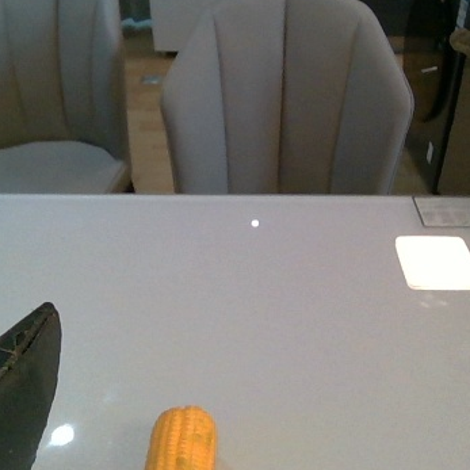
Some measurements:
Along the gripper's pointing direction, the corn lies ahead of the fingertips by 15.5 centimeters.
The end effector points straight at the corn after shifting 4.9 centimeters left and 27.2 centimeters down.
